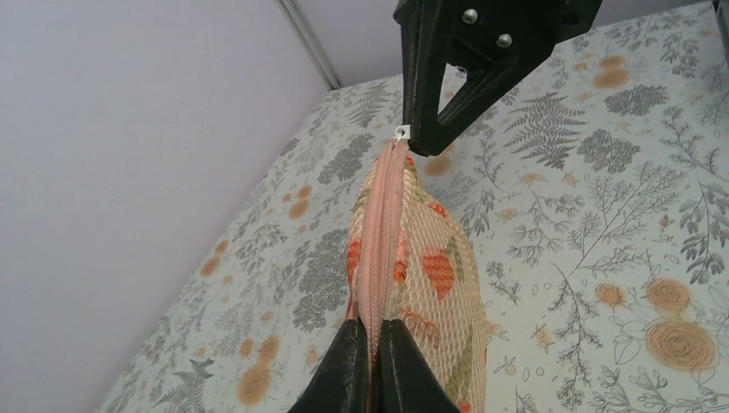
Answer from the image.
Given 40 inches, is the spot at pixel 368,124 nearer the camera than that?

Yes

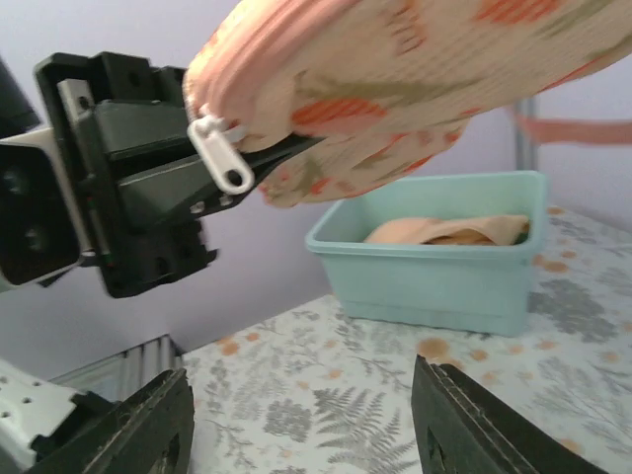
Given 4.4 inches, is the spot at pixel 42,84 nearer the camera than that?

No

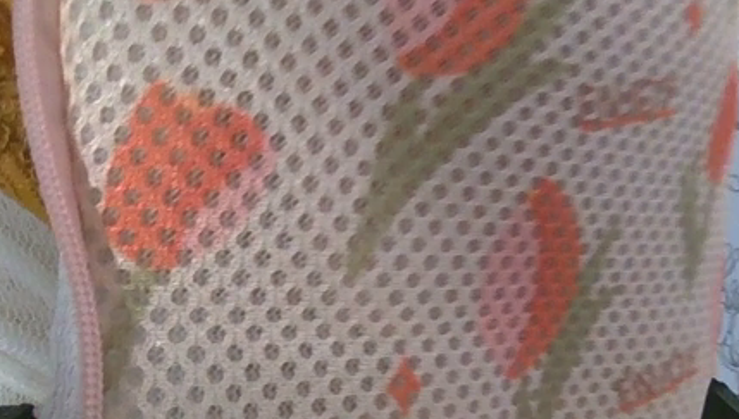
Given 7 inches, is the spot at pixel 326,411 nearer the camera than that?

Yes

